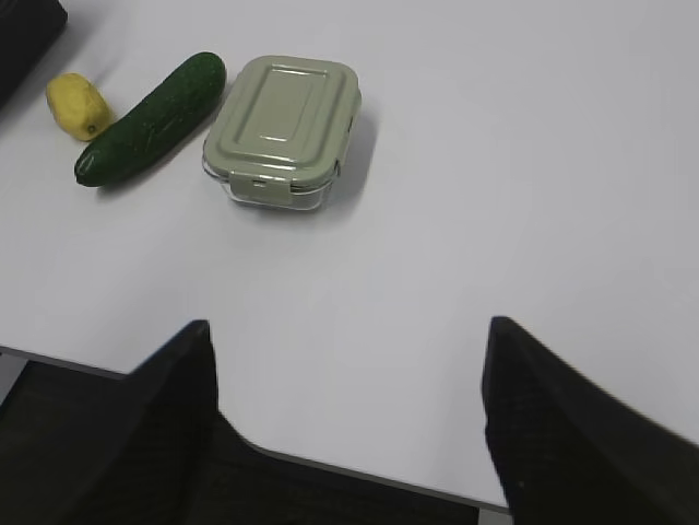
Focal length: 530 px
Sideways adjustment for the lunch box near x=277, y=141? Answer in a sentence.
The lateral shift required before the jaws line up with the lunch box near x=277, y=141 is 46 millimetres to the left.
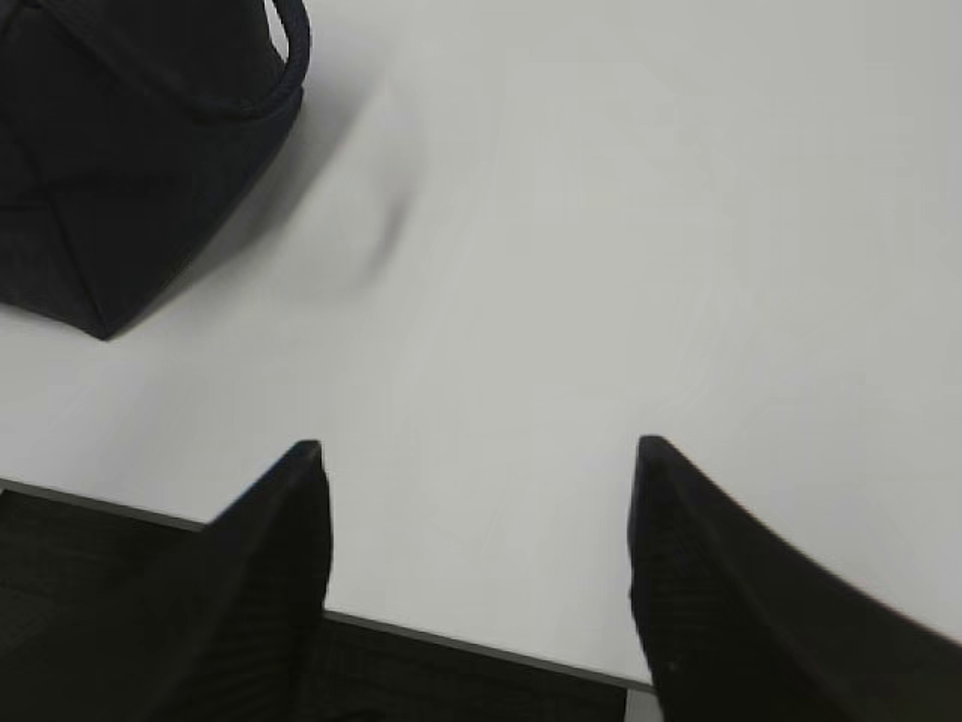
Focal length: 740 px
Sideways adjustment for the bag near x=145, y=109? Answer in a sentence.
The lateral shift required before the jaws line up with the bag near x=145, y=109 is 148 millimetres to the left.
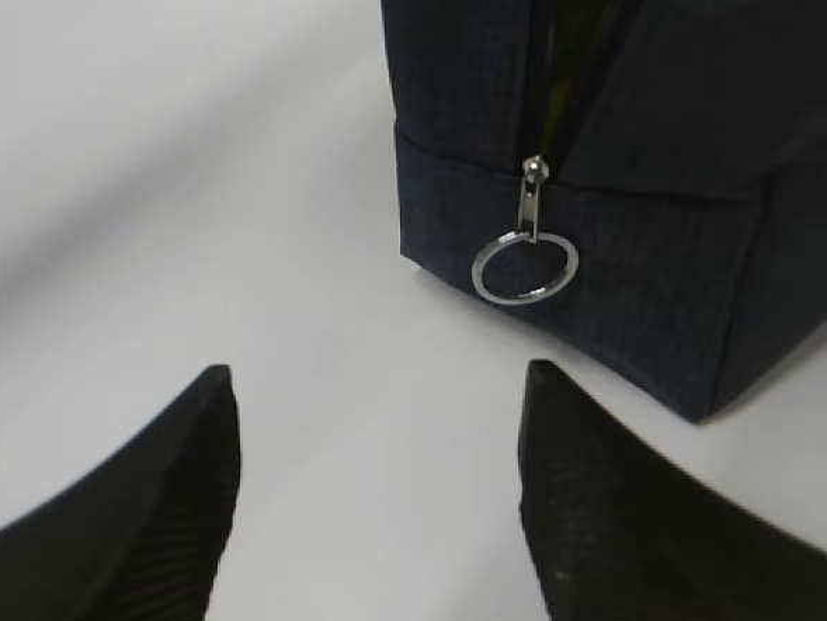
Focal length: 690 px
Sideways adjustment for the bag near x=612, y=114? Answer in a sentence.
The lateral shift required before the jaws line up with the bag near x=612, y=114 is 56 millimetres to the right.
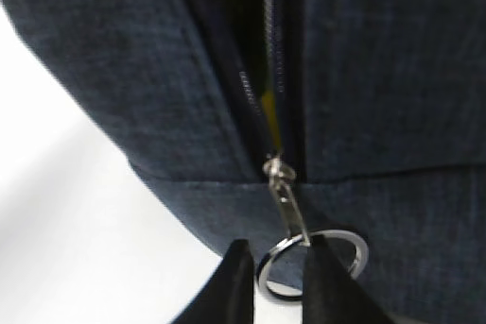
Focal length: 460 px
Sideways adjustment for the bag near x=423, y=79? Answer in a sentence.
The lateral shift required before the jaws line up with the bag near x=423, y=79 is 23 millimetres to the right.
